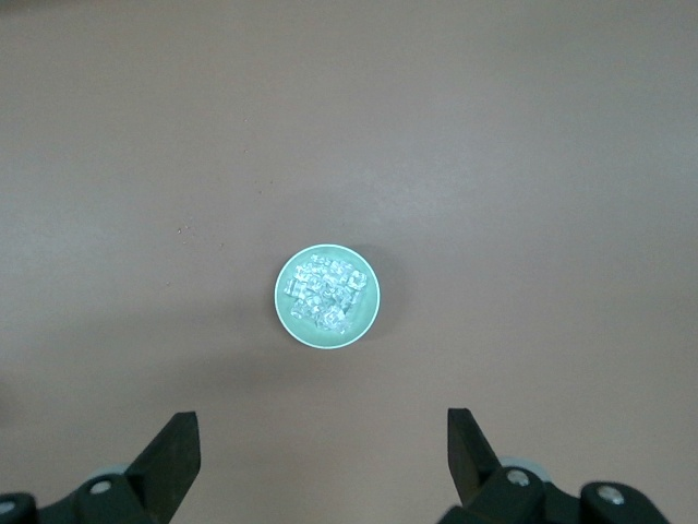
how far the surface at column 613, row 61 from the surface at column 221, row 16
I need it in mm. Roughly is fine.
Answer:
542mm
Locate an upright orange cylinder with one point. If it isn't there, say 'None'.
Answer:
None
Can the camera see the bowl right now? (Y/N)
Answer:
Y
